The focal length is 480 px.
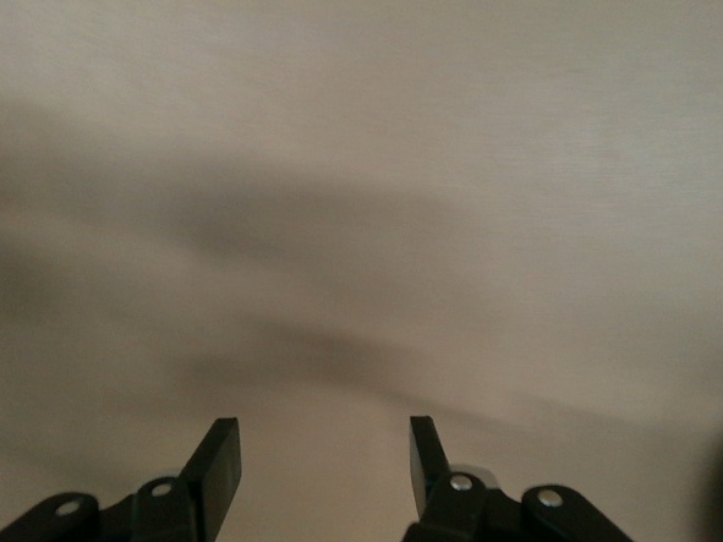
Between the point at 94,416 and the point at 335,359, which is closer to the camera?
the point at 335,359

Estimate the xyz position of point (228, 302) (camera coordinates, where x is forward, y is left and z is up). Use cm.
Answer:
(23.3, 6.6, -1.6)

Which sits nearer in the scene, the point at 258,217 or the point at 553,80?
the point at 553,80

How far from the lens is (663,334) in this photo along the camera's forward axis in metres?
0.21

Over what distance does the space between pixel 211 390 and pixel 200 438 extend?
0.03 meters

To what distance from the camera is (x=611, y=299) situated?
0.21 m

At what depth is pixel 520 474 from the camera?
227 mm

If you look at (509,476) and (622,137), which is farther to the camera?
(509,476)

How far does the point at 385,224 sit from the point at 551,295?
8.0 centimetres

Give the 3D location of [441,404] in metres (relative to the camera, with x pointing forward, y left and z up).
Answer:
(0.226, -0.038, -0.063)

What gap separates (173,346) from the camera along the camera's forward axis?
242 millimetres

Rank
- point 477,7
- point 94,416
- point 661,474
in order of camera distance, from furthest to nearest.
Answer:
point 94,416, point 661,474, point 477,7

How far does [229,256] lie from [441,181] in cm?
10.6

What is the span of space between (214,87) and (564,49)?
0.499ft

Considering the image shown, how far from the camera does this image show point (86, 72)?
22.2 cm

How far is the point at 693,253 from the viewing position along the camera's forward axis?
0.20 meters

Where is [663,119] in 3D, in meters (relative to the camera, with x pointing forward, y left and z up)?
(0.191, -0.123, 0.062)

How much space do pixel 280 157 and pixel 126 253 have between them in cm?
9.5

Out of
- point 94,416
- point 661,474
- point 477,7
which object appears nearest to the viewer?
point 477,7

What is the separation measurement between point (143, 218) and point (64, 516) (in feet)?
0.52

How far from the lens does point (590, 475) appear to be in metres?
0.22

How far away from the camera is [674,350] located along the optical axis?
0.678ft

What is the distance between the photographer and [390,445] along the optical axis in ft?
0.77
